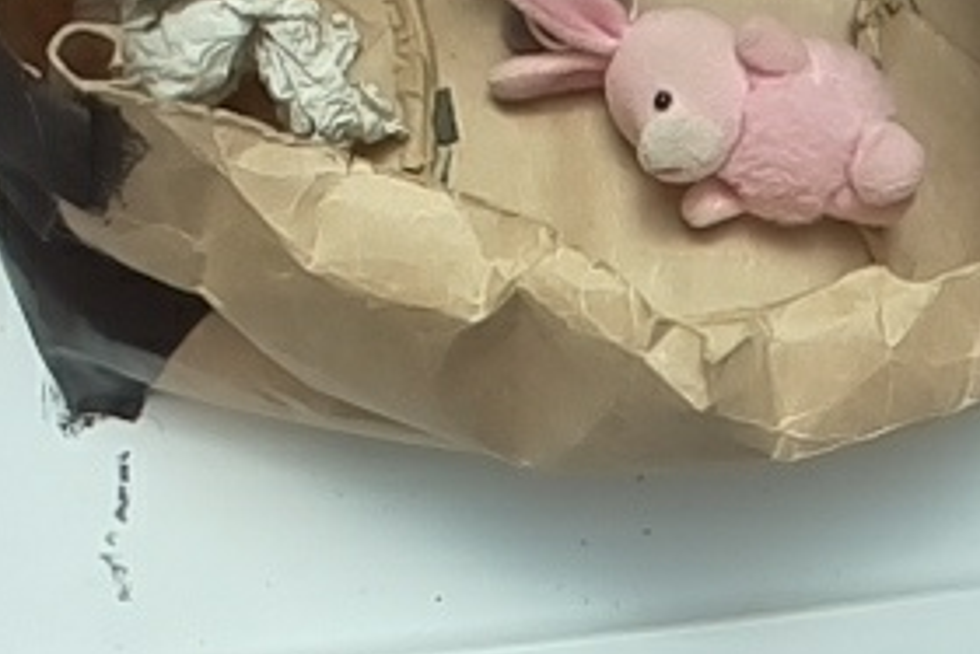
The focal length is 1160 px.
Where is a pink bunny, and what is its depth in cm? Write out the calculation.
Pixel: (761, 117)
Endpoints: (506, 63), (922, 173)
Span in pixels = √((922 − 506)² + (173 − 63)²) = 430 px
Real span ≈ 10.1 cm
Distance = focal length × real span ÷ span in pixels = 1160 × 10.1 ÷ 430 = 27.2 cm
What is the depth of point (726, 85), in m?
0.254
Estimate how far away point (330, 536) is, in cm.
28.2
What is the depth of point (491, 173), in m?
0.286
